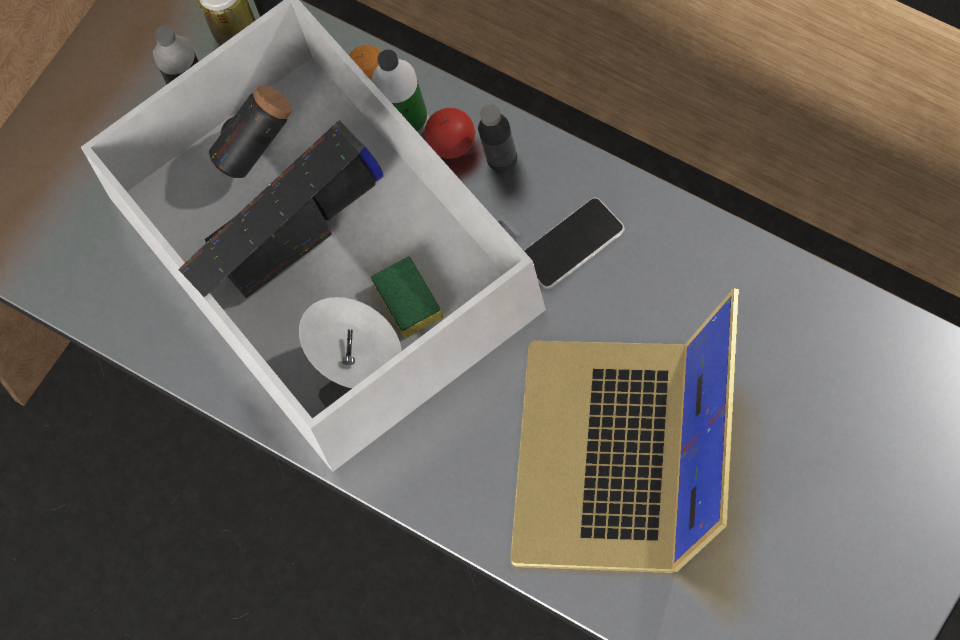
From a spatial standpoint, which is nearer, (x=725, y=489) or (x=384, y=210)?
(x=725, y=489)

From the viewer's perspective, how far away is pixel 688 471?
3.787 m

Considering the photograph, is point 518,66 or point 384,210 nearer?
point 384,210

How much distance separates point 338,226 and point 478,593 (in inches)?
29.73

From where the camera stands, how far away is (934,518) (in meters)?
3.774

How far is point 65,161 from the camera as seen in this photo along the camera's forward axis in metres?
4.206

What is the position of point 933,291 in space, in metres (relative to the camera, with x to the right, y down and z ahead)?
(0.782, -0.049, 4.606)

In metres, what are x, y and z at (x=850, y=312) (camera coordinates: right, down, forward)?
(0.544, -0.011, 3.921)

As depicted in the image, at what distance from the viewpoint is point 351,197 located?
4.060m

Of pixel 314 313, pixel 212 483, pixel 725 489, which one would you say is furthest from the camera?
pixel 212 483

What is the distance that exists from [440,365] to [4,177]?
0.814 meters

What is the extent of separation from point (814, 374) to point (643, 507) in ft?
1.057

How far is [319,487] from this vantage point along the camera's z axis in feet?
15.121

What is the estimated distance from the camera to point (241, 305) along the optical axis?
4057 millimetres

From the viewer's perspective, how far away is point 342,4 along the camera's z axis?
197.11 inches

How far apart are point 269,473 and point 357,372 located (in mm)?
786

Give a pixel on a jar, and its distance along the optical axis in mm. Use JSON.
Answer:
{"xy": [250, 132], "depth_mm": 4041}

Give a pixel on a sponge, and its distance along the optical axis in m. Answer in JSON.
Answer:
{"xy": [407, 297], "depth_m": 3.987}

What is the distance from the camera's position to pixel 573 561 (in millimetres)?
3807
